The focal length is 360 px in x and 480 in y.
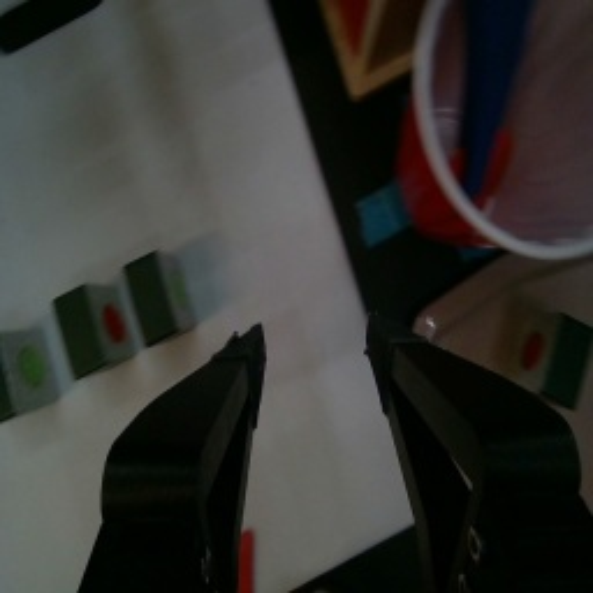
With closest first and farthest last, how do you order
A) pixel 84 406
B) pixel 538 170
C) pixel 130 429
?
pixel 130 429
pixel 538 170
pixel 84 406

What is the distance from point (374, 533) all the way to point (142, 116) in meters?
0.256

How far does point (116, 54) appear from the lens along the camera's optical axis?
0.241 m

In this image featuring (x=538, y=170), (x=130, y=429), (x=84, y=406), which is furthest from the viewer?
(x=84, y=406)

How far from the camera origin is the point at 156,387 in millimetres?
235

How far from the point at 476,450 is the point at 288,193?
18.7 cm

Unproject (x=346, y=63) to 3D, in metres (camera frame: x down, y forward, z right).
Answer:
(-0.103, 0.213, 0.028)

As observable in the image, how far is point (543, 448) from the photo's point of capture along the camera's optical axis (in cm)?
7.1

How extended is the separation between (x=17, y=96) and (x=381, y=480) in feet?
1.009

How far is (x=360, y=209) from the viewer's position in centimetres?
23.9

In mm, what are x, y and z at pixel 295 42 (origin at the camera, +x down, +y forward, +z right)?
(-128, 242, -2)

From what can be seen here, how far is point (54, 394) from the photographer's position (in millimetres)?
231

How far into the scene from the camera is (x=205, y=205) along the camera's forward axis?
0.782ft

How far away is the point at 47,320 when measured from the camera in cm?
23.6

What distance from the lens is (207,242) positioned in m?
0.238

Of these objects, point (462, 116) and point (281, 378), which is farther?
point (281, 378)

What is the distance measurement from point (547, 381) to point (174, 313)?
212 millimetres

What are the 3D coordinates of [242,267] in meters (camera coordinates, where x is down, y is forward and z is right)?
(-0.015, 0.238, -0.037)

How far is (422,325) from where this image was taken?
231mm

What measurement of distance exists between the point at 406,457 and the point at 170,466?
0.073 m

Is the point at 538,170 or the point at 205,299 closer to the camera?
the point at 538,170

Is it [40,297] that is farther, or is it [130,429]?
[40,297]

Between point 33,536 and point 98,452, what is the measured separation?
0.189ft
